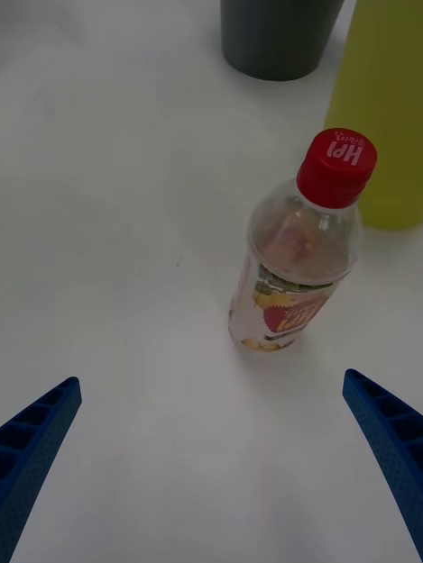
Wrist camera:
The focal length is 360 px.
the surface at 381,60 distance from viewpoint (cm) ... 26.5
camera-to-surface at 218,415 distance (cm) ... 28.5
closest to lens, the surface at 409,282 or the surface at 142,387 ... surface at 142,387
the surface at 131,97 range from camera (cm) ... 47.2
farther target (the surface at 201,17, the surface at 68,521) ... surface at 201,17
